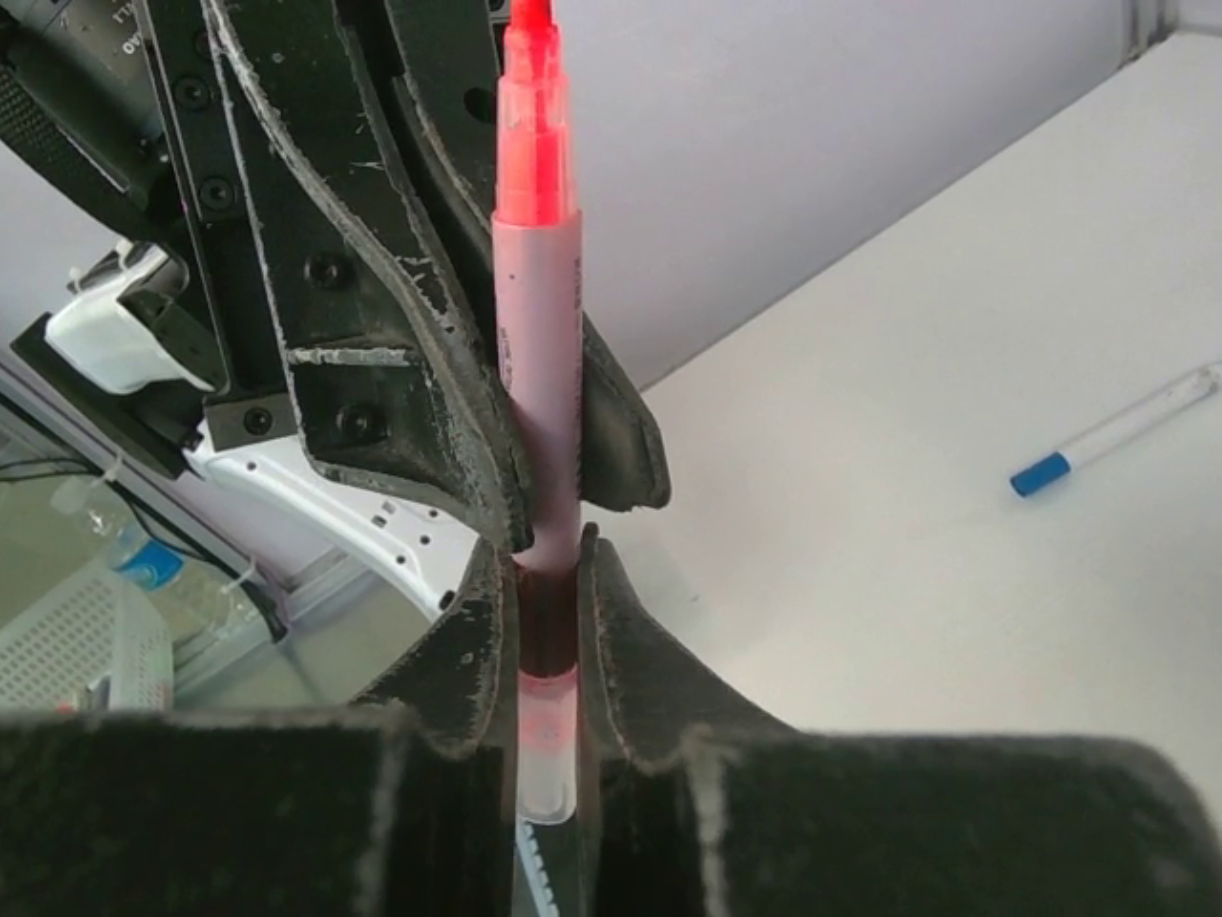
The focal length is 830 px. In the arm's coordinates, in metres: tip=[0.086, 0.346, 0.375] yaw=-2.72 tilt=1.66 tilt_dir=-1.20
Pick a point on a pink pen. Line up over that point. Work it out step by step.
Pink pen: pixel (535, 201)
Going straight down, the gripper lands at: (553, 552)
Offset right in the picture ≈ 0.032 m, after correcting for the viewing angle (in raw pixels, the point is left of the landing spot)
Offset up in the picture ≈ -0.004 m
Picture right, in the arm's axes = (cos(yaw), sin(yaw)) = (cos(-2.72), sin(-2.72)) = (-0.912, -0.409)
Picture up, in the arm's axes = (-sin(yaw), cos(yaw)) = (0.409, -0.912)
Move = offset right × picture right + offset up × picture up = 0.032 × (-0.912, -0.409) + (-0.004) × (0.409, -0.912) = (-0.031, -0.009) m
Target = tip + move = (0.086, 0.346) + (-0.031, -0.009) = (0.055, 0.337) m
Length of the move = √((-0.031)² + (-0.009)²) = 0.032 m
Lined up before moving (within 0.02 m)? 0.032 ≥ 0.02, so no
